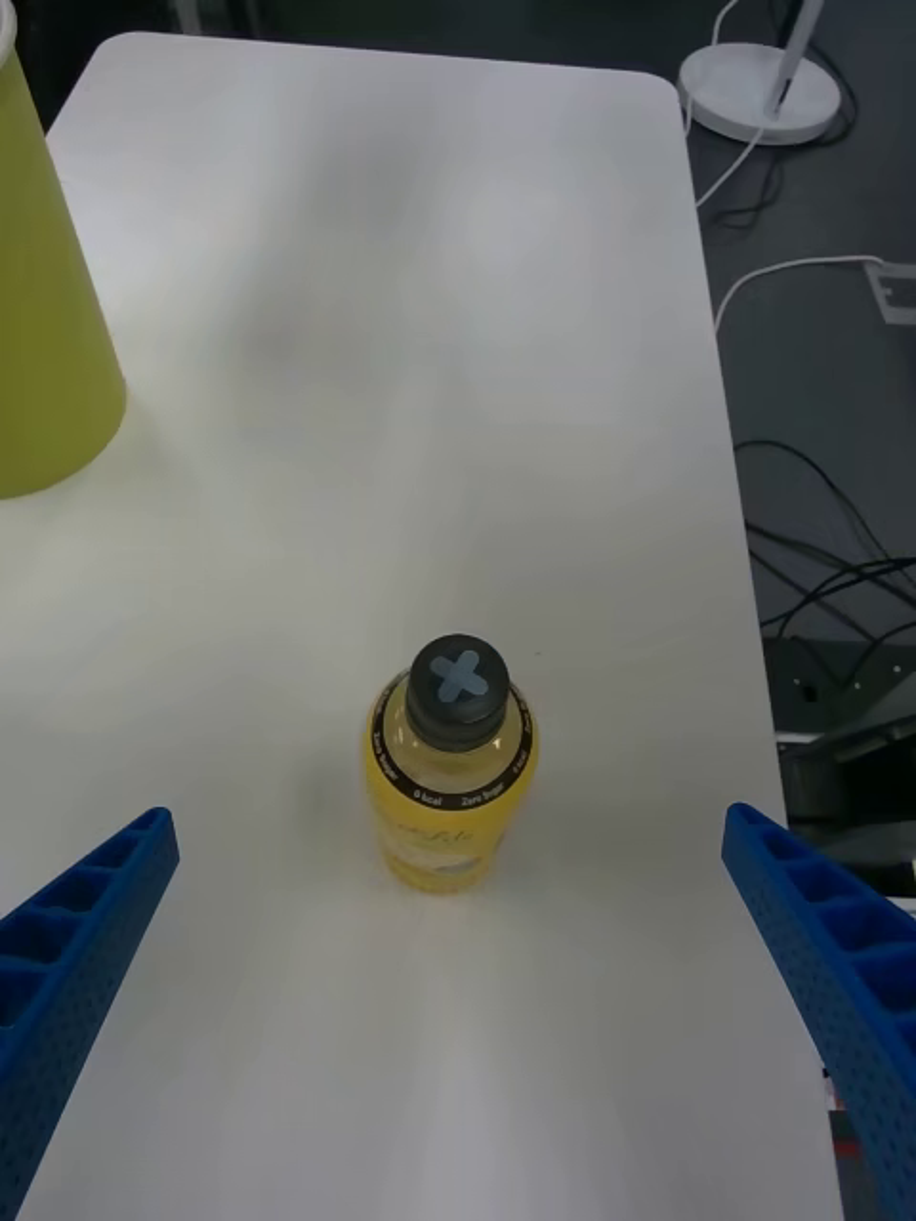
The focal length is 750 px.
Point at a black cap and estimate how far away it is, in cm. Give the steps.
Position in the image: (449, 693)
Edge pixels: (458, 634), (458, 750)
Apparent size = 750 - 634 = 116 px
True size ≈ 3.5 cm
Distance = focal length × true size / apparent size = 750 × 3.5 / 116 = 22.6 cm
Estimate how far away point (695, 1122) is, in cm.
33.7
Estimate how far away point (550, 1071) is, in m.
0.34
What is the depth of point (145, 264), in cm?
60.9
